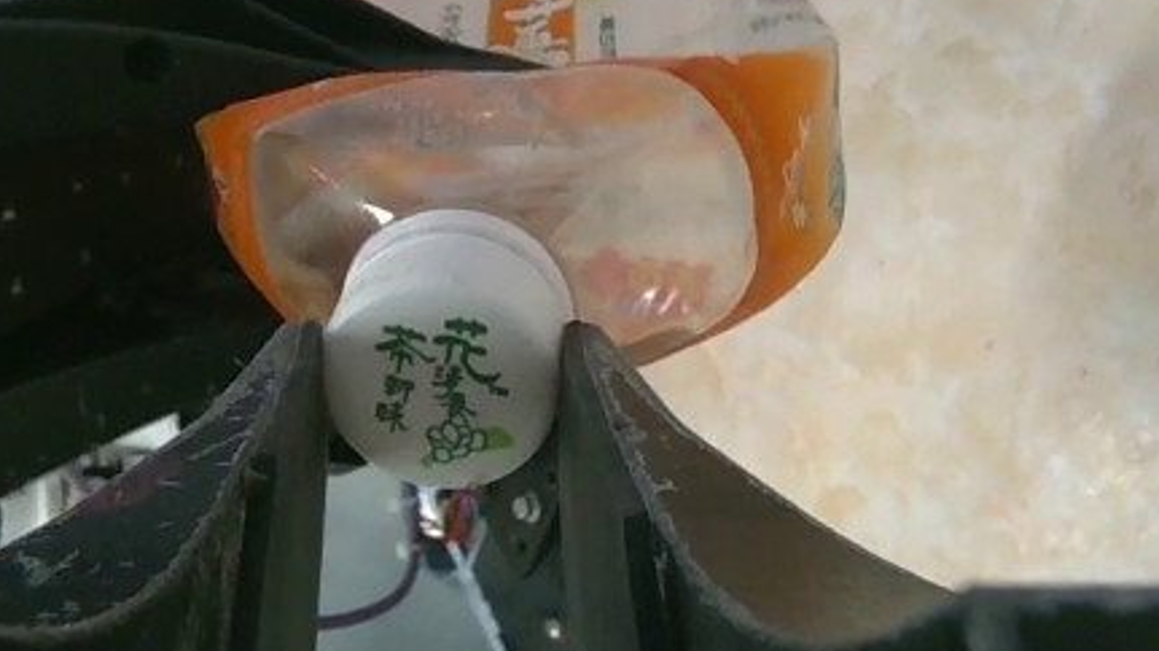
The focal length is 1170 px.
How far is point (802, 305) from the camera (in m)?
0.41
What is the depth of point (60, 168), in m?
0.21
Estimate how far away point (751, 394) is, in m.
0.43
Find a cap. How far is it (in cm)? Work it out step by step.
Pixel: (453, 316)
Edges: (415, 483), (472, 214)
Size in pixels = √((472 - 415)² + (483 - 214)²) = 275 px
Actual size ≈ 3.4 cm
Depth = focal length · actual size / size in pixels = 1170 · 3.4 / 275 = 14.5 cm
